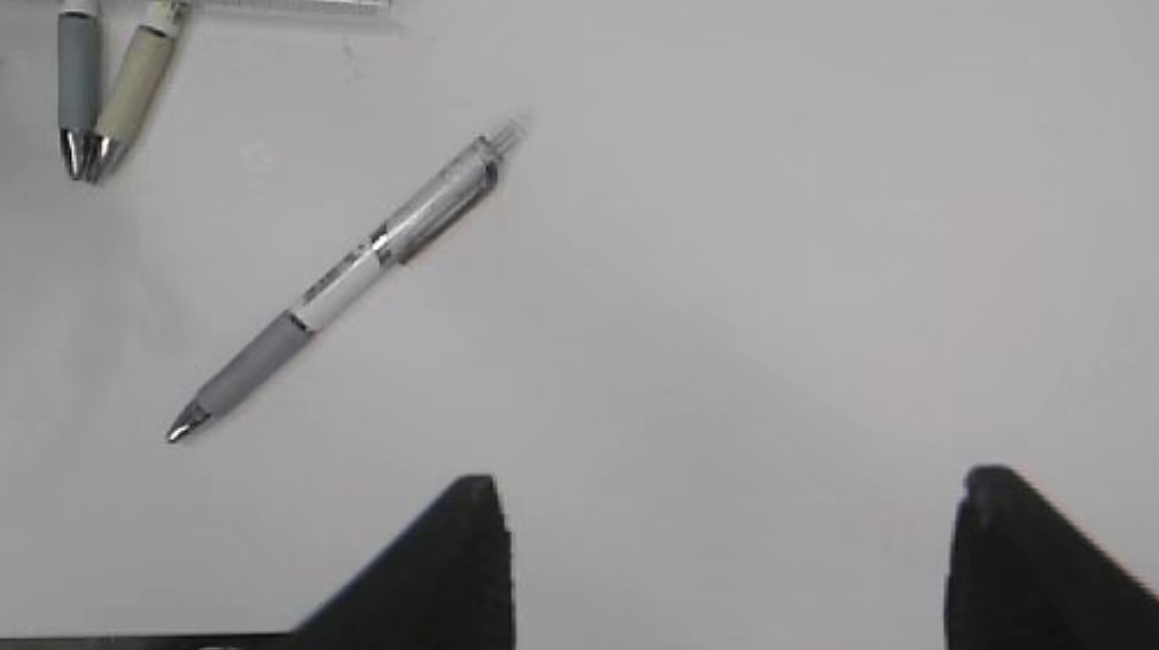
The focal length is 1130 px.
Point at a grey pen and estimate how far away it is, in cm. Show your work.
Pixel: (336, 290)
Opposite edges: (173, 443), (518, 132)
Apparent size = √((518 − 173)² + (443 − 132)²) = 464 px
Physical size ≈ 15.0 cm
Distance from the camera = focal length × physical size ÷ apparent size = 1130 × 15.0 ÷ 464 = 36.5 cm
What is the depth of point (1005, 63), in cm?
39.6
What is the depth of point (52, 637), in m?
0.363
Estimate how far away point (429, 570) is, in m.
0.095
